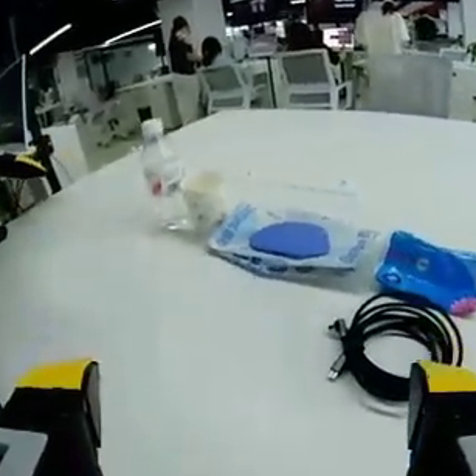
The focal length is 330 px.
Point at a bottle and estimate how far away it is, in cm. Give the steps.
Location: (162, 166)
Edge pixels: (147, 179), (183, 170)
Size in the image = sqrt((183 - 147)^2 + (179 - 170)^2) = 37 px
Actual size: about 5.8 cm
Depth = focal length * actual size / size in the image = 330 * 5.8 / 37 = 51.7 cm
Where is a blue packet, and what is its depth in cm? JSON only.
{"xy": [448, 276], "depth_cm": 31.6}
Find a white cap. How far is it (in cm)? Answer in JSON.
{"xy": [152, 127], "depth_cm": 46.2}
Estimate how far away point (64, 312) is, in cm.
38.0
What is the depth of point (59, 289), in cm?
42.7
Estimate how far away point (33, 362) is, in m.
0.306
